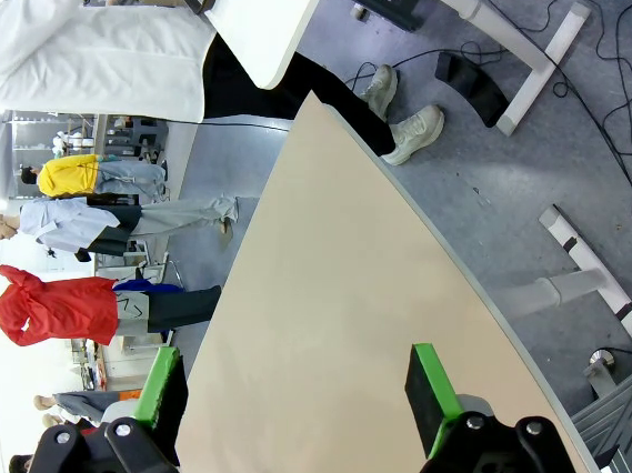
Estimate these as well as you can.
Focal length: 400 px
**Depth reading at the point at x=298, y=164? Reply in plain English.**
Looking through the camera, the point at x=298, y=164 is about 52.6 cm away.

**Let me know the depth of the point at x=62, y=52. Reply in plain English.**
Seen from the camera, the point at x=62, y=52 lies at a depth of 74.5 cm.

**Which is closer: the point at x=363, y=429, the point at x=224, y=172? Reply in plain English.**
Of the point at x=363, y=429 and the point at x=224, y=172, nearest the camera position is the point at x=363, y=429.

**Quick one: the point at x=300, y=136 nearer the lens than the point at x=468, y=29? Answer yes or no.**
Yes

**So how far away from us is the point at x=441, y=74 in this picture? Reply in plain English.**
The distance between the camera and the point at x=441, y=74 comes out to 126.7 cm.

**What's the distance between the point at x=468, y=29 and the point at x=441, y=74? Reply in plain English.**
The distance separating the point at x=468, y=29 and the point at x=441, y=74 is roughly 19.8 cm.

